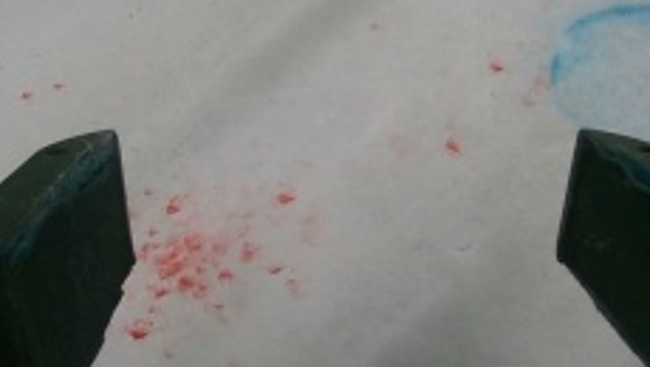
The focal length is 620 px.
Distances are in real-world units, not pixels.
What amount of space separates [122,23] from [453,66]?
0.122 metres

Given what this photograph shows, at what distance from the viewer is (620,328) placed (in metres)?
0.094

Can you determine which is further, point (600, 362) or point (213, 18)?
point (213, 18)

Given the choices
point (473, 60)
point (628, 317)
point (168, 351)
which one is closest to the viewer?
point (628, 317)

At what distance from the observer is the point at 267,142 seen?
0.176 m

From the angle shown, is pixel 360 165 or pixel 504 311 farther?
pixel 360 165

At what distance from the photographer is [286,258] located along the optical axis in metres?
0.153

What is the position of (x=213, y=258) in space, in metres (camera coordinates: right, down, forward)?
(-0.029, 0.020, 0.158)

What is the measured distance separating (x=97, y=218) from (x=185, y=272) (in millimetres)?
64

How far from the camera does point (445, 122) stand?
0.547 feet

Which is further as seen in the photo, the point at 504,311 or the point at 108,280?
the point at 504,311

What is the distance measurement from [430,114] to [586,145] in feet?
0.238

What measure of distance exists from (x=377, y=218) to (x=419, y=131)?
29 millimetres

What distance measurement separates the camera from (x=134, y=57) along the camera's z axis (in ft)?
0.691

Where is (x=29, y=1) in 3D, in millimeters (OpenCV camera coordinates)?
(-118, -73, 246)

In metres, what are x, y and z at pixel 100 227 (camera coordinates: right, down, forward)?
(-0.036, 0.007, 0.096)

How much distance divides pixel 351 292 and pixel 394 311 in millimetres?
11

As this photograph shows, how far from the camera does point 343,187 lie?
162mm

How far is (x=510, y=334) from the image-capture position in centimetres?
13.1

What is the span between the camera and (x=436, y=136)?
164 millimetres

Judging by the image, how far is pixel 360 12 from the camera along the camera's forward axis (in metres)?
0.198

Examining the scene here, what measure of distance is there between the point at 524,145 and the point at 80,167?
10.9 centimetres

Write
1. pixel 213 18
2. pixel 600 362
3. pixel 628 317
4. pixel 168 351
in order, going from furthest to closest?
pixel 213 18
pixel 168 351
pixel 600 362
pixel 628 317
